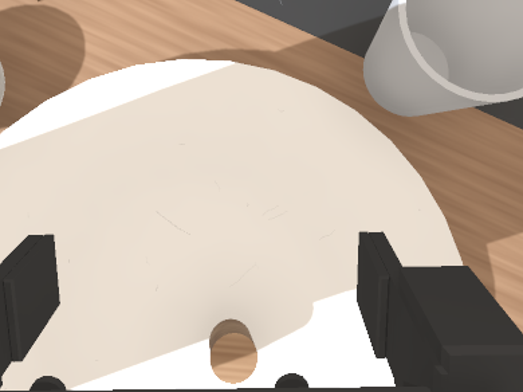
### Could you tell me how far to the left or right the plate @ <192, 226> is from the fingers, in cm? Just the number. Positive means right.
-2.0

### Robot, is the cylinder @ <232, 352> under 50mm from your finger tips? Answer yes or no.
No.

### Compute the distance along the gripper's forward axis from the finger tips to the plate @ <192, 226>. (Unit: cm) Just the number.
13.1

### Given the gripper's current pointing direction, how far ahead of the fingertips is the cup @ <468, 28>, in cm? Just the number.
15.4

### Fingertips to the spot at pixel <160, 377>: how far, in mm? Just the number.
154

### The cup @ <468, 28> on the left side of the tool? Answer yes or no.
No.

